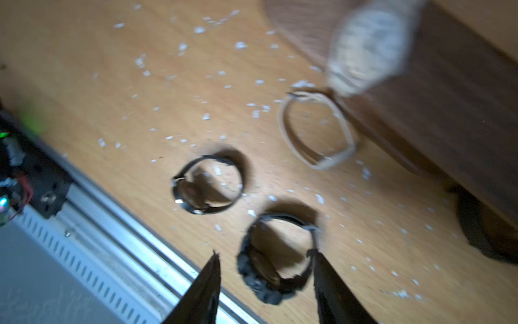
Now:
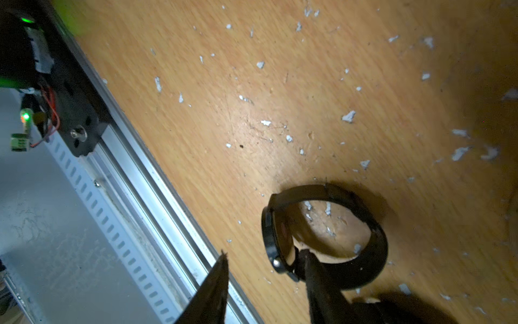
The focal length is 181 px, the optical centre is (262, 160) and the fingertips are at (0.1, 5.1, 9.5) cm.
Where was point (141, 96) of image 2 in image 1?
[91, 154]
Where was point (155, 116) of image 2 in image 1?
[104, 163]
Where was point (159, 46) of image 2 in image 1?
[99, 119]
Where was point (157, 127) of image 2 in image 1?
[107, 170]
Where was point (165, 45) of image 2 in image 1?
[102, 117]
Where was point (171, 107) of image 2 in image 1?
[113, 152]
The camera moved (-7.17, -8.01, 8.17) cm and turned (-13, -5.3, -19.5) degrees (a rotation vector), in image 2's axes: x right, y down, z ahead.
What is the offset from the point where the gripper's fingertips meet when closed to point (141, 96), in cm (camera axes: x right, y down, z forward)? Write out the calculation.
Match in image 1: (91, 154)
Lens distortion: small, but non-square pixels can throw off triangulation
Depth ≈ 16.3 cm
Right of the camera ≈ -10.9 cm
Down from the camera ≈ -5.4 cm
Offset = (right, down, depth) − fingertips = (-10.9, -5.4, 16.3) − (0.1, 5.1, 9.5) = (-11.0, -10.5, 6.8) cm
Between the fingers? no
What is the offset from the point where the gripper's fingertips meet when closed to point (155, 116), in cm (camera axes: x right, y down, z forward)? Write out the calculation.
Match in image 1: (104, 163)
Lens distortion: small, but non-square pixels can throw off triangulation
Depth ≈ 16.2 cm
Right of the camera ≈ -9.6 cm
Down from the camera ≈ -3.7 cm
Offset = (right, down, depth) − fingertips = (-9.6, -3.7, 16.2) − (0.1, 5.1, 9.5) = (-9.7, -8.8, 6.7) cm
Between the fingers? no
